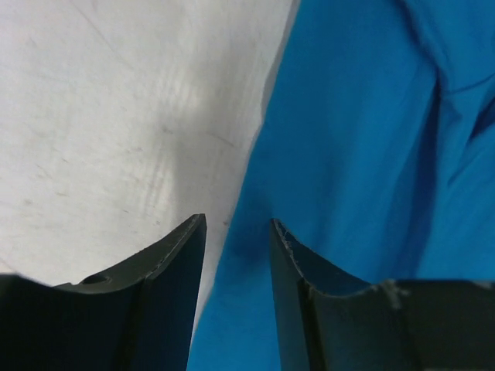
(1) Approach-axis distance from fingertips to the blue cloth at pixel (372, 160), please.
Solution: 30 millimetres
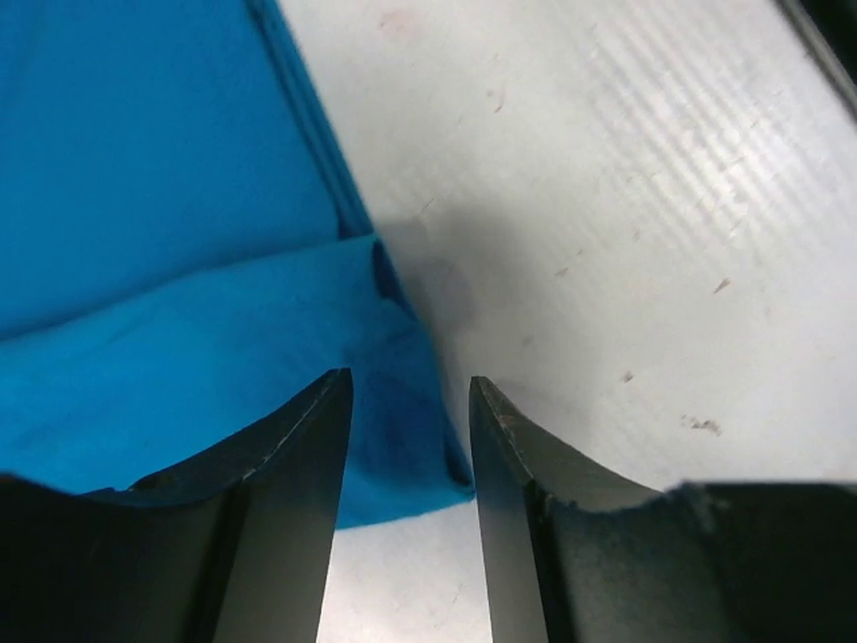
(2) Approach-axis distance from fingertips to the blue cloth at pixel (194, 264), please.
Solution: 37 millimetres
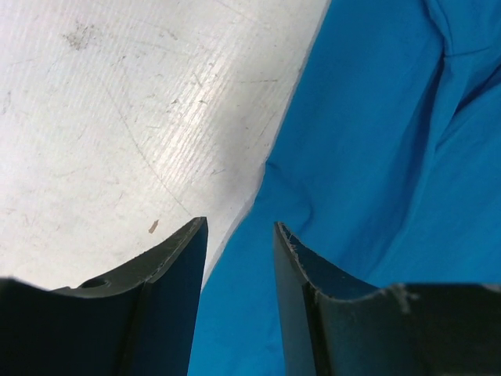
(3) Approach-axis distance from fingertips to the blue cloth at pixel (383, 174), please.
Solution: 61 millimetres
